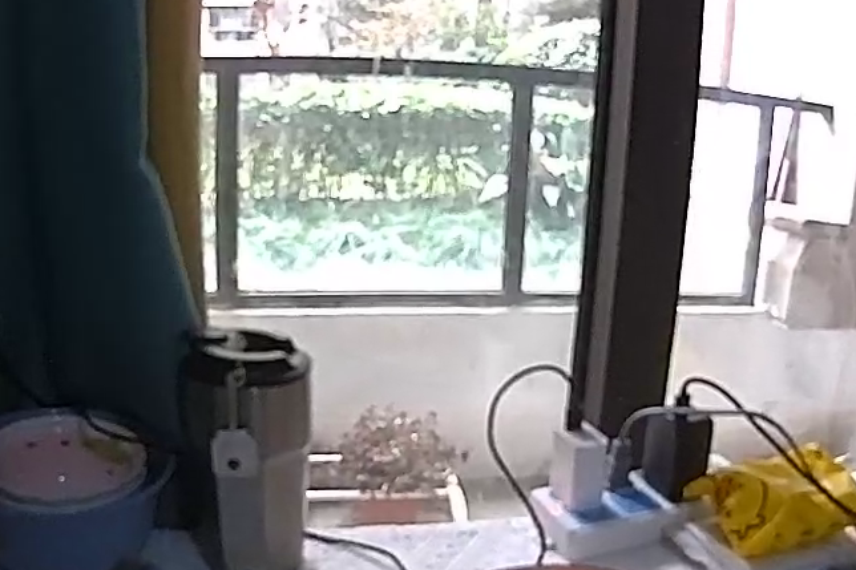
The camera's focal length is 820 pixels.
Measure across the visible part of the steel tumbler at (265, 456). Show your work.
Physical size ≈ 7.8 cm
Opposite edges: (189, 456), (307, 456)
Size in the image = 307 - 189 = 118 px
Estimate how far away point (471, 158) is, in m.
2.053
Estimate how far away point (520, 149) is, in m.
2.070
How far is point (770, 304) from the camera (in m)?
2.339
